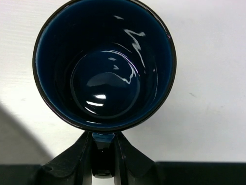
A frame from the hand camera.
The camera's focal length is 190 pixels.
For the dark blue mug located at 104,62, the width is 8.6 cm.
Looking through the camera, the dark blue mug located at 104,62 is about 16.9 cm away.
